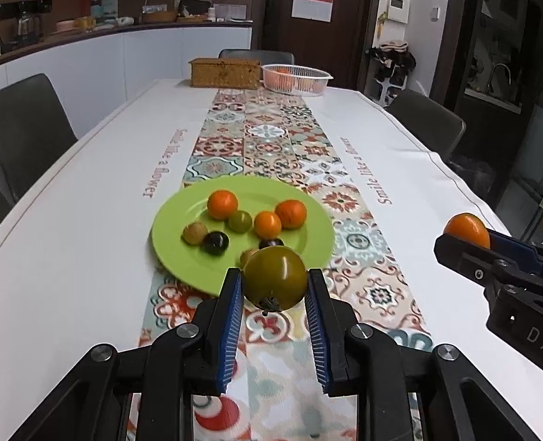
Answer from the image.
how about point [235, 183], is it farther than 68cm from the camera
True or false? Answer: false
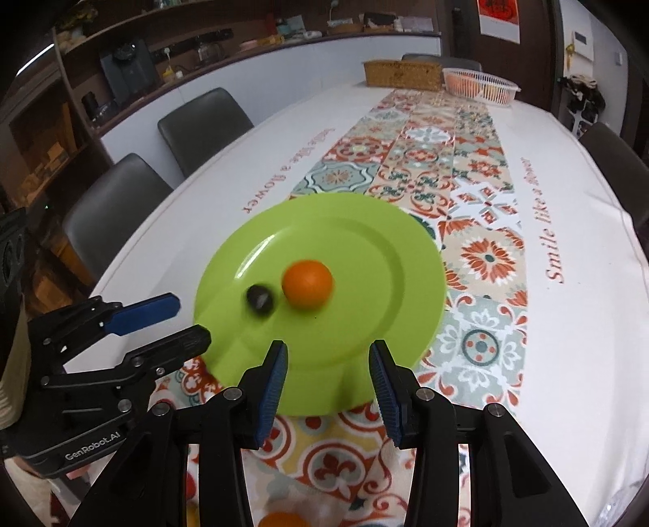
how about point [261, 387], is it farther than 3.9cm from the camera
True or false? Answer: true
